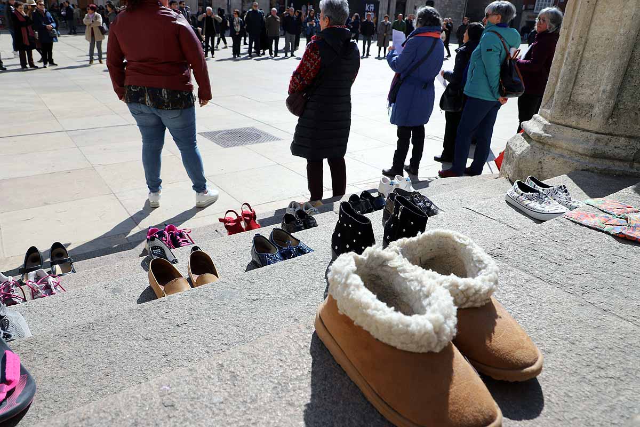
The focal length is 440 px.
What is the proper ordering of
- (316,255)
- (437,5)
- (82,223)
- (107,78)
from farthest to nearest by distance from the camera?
(437,5) > (107,78) > (82,223) > (316,255)

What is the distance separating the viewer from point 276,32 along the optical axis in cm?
1939

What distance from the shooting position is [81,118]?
26.6ft

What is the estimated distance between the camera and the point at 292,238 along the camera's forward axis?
2936 millimetres

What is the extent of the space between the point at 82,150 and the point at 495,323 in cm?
650

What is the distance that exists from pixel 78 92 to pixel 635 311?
1149cm

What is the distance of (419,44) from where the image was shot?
5020 millimetres

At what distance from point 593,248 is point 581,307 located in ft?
2.41

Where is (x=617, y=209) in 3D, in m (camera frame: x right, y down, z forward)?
(1.97, -0.03, 2.89)

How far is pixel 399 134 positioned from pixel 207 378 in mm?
4640

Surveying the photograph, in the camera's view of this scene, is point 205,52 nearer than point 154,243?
No

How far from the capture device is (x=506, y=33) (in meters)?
4.88

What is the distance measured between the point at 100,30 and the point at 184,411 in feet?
54.6

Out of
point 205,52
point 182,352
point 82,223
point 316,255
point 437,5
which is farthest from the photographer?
point 437,5

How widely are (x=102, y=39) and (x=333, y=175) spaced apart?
13792 millimetres

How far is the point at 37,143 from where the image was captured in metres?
6.61

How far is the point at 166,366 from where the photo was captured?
5.48 ft

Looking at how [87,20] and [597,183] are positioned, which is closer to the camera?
[597,183]

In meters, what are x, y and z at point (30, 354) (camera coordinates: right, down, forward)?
(-1.17, 0.57, 1.77)

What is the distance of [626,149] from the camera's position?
3.93 meters

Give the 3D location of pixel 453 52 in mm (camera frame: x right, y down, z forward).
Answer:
(7628, -9218, 25062)

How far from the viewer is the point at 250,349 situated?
160 centimetres
